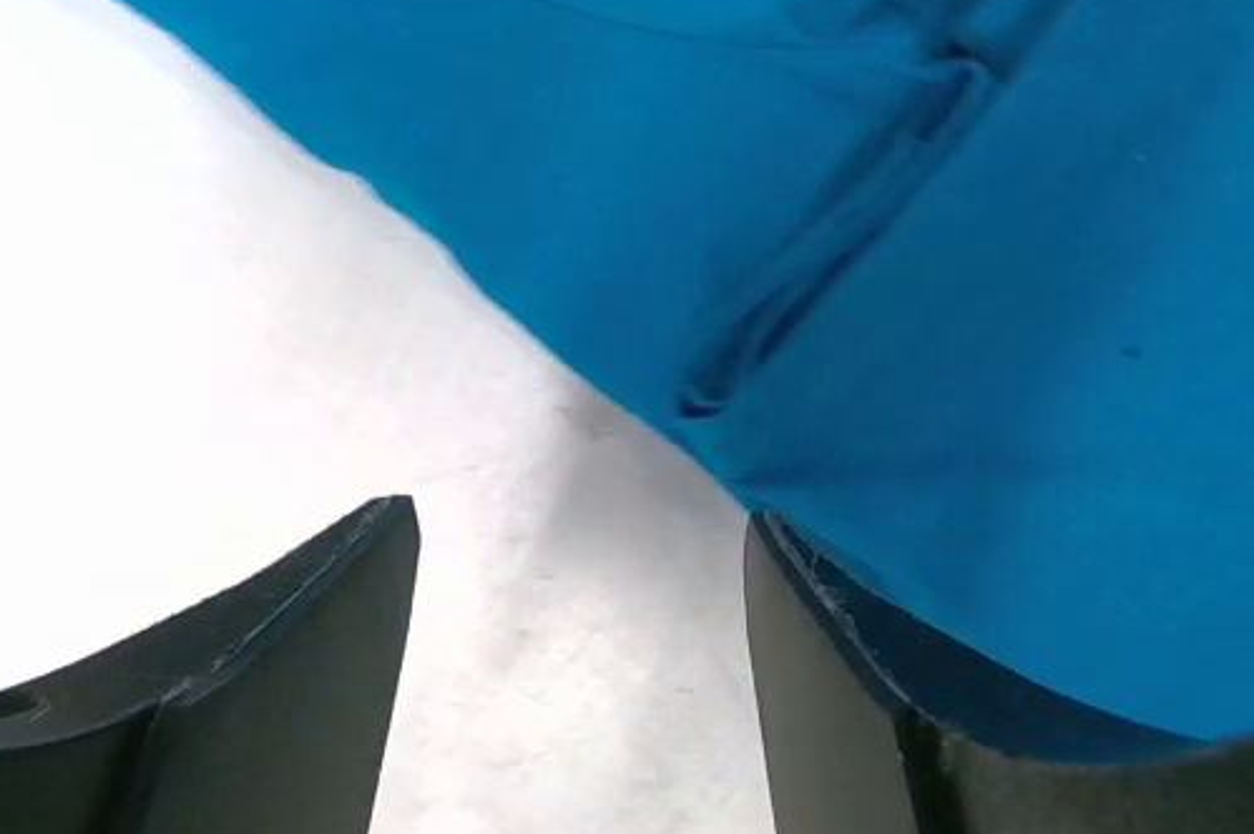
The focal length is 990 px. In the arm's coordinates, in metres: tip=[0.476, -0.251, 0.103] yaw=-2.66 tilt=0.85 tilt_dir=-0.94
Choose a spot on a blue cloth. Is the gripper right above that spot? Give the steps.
Blue cloth: pixel (946, 154)
Going straight down, the gripper lands at: (649, 473)
Offset right in the image ≈ 0.063 m
Offset up in the image ≈ 0.071 m
Image right, in the arm's axes = (cos(yaw), sin(yaw)) = (cos(-2.66), sin(-2.66)) = (-0.886, -0.463)
Image up, in the arm's axes = (-sin(yaw), cos(yaw)) = (0.463, -0.886)
Move = offset right · image right + offset up · image up = 0.063 · (-0.886, -0.463) + 0.071 · (0.463, -0.886) = (-0.023, -0.092) m
Target = tip + move = (0.476, -0.251) + (-0.023, -0.092) = (0.453, -0.343) m
Distance to move = √((-0.023)² + (-0.092)²) = 0.095 m
Lined up (within 0.02 m)? 0.095 ≥ 0.02, so no
